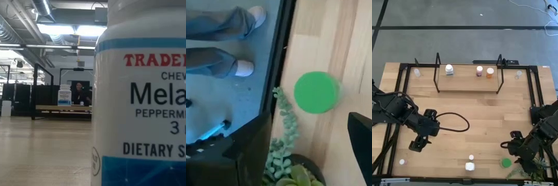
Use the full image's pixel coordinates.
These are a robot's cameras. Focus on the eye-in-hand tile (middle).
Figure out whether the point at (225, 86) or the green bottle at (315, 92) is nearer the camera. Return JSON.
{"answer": "green bottle at (315, 92)"}

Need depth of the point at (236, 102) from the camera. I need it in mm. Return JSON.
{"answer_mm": 1344}

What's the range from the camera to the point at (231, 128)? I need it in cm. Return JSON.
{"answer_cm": 135.9}

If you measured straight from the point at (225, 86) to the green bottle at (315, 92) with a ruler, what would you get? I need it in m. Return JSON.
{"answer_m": 1.255}

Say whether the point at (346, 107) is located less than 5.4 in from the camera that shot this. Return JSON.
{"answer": false}

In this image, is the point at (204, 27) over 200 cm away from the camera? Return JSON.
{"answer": false}

